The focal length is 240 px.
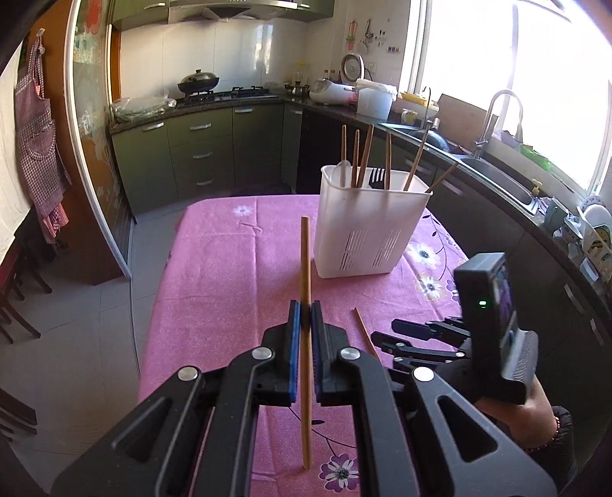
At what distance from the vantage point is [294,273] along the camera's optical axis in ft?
1.177

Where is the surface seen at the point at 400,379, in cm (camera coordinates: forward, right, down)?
(7.2, 3.6, 4.8)

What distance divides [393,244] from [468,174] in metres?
0.578

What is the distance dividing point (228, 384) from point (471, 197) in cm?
86.3

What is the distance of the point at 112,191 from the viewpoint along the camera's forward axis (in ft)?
3.541

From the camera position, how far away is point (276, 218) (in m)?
0.459

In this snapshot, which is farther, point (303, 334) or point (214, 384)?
point (303, 334)

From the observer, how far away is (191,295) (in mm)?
309

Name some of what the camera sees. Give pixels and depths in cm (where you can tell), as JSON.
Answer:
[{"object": "white slotted plastic utensil holder", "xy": [368, 232], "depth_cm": 29.8}, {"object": "long pale wooden chopstick", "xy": [304, 264]}]

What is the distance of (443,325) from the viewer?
0.218 metres

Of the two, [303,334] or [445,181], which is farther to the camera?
[445,181]

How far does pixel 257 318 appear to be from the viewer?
0.296 meters

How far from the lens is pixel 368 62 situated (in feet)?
4.305

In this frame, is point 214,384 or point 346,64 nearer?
point 214,384

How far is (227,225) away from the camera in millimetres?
432

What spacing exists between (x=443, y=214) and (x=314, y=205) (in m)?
0.572

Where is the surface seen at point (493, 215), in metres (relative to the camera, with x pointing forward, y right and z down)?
(0.583, 0.625, -0.114)

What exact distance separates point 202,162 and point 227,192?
353mm
